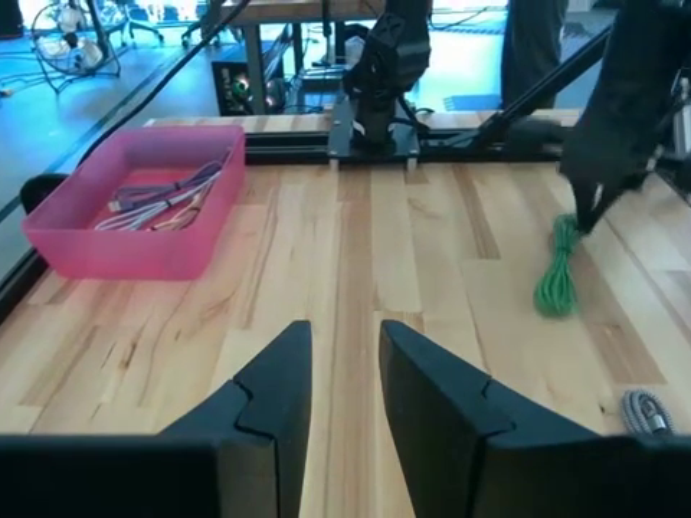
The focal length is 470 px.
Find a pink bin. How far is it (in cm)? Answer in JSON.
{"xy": [150, 156], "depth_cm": 68.1}
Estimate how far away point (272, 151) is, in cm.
67.8
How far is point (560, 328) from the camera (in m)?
0.400
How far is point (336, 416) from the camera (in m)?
0.351
